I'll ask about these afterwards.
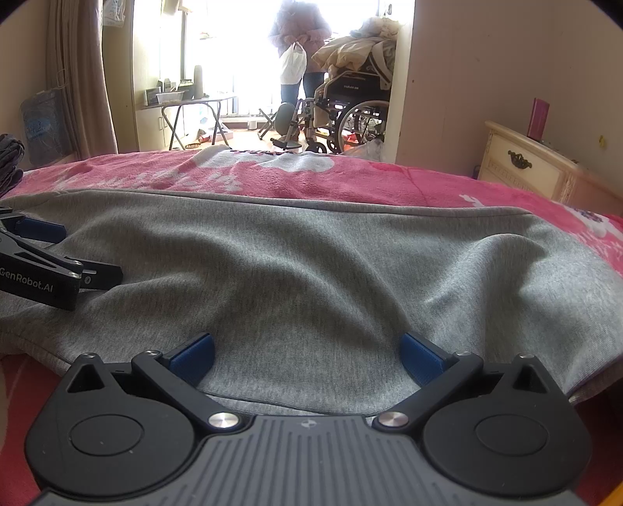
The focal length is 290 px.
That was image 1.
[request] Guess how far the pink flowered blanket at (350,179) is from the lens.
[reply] That's 31 centimeters.
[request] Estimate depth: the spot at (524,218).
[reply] 22 centimeters, roughly.
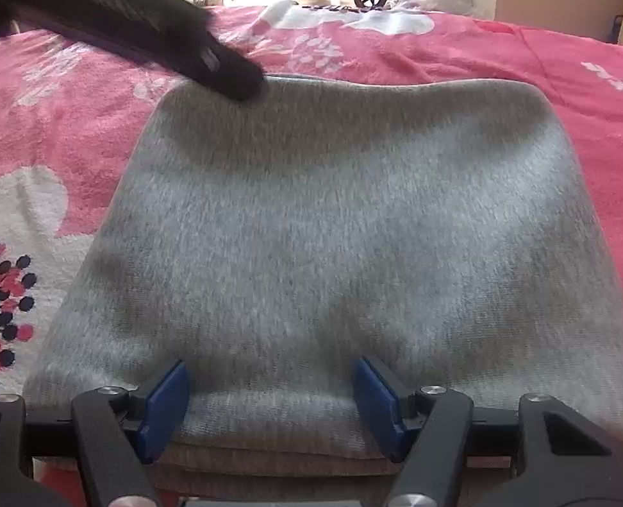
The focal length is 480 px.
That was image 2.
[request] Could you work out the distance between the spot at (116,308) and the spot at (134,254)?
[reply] Best guess: 3 centimeters.
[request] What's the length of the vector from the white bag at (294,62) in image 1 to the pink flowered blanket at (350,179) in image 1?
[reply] About 195 centimeters, straight-line.
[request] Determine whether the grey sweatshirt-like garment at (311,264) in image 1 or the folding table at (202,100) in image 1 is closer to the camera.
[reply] Looks like the grey sweatshirt-like garment.
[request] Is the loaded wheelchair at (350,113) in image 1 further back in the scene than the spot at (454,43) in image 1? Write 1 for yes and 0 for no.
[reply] 1
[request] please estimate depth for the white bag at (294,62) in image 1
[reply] 169 centimeters, roughly.
